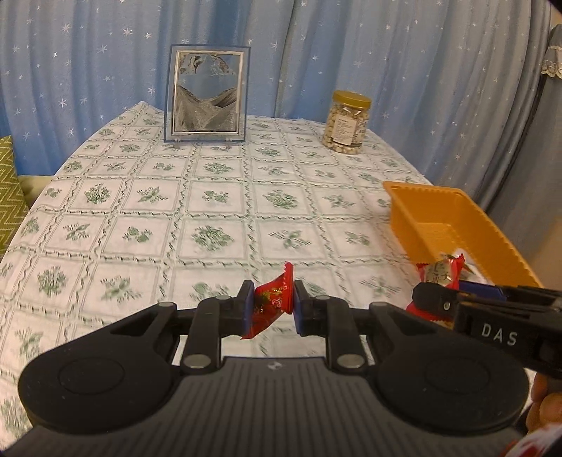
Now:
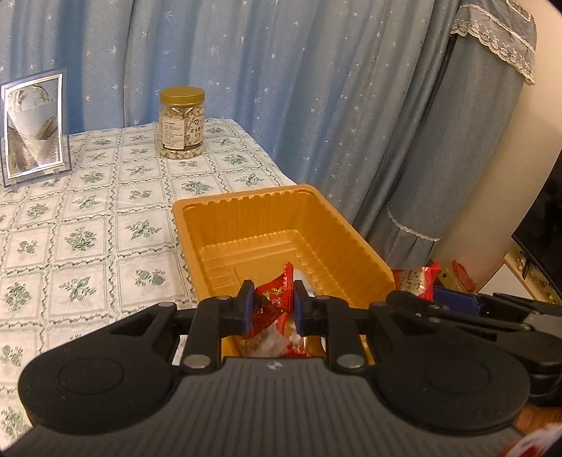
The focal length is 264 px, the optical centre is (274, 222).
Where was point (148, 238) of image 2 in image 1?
[346, 209]
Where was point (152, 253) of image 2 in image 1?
[353, 221]
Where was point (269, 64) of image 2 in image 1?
[399, 85]
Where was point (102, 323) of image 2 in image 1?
[325, 269]
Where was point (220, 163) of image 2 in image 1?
[379, 163]
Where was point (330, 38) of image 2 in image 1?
[451, 69]
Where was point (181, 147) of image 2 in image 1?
[349, 143]
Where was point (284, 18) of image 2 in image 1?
[414, 45]
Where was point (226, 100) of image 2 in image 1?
hidden
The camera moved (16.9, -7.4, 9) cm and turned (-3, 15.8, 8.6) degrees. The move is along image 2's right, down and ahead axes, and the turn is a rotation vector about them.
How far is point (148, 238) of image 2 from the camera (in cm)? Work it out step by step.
In image 1: (346, 209)
Lens distortion: too large to triangulate
Depth by eye ≈ 33.7 cm
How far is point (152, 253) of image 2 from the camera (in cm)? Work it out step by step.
In image 1: (353, 221)
Lens distortion: too large to triangulate
Depth by eye ≈ 31.9 cm
